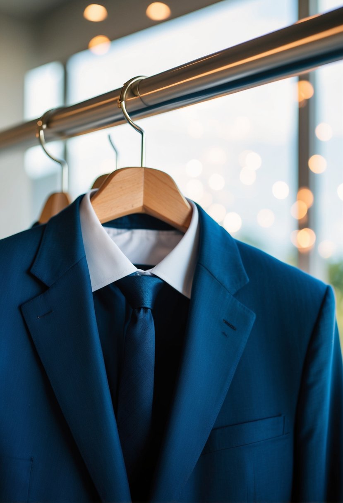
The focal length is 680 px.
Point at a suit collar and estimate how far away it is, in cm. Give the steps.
Location: (73, 248)
Opposite edges: (41, 244), (238, 254)
Size in pixels = sqrt((238 - 41)^2 + (254 - 244)^2) = 197 px
Actual size: about 23.6 cm
Depth = focal length * actual size / size in pixels = 680 * 23.6 / 197 = 81.5 cm
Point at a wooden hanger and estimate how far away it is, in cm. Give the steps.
Location: (140, 189)
Opposite edges: (121, 92), (182, 231)
Size in pixels = sqrt((182 - 121)^2 + (231 - 92)^2) = 152 px
Actual size: about 18.2 cm
Depth = focal length * actual size / size in pixels = 680 * 18.2 / 152 = 81.4 cm
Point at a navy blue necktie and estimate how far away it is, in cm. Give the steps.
Location: (137, 372)
Opposite edges: (131, 487), (142, 276)
Size in pixels = sqrt((142 - 131)^2 + (487 - 276)^2) = 211 px
Actual size: about 23.6 cm
Depth = focal length * actual size / size in pixels = 680 * 23.6 / 211 = 76.1 cm
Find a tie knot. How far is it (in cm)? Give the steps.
Location: (140, 290)
Opposite edges: (115, 283), (158, 292)
Size in pixels = sqrt((158 - 115)^2 + (292 - 283)^2) = 44 px
Actual size: about 5.0 cm
Depth = focal length * actual size / size in pixels = 680 * 5.0 / 44 = 77.3 cm
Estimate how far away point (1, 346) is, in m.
0.75
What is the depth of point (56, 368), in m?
0.75
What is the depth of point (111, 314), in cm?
84.2
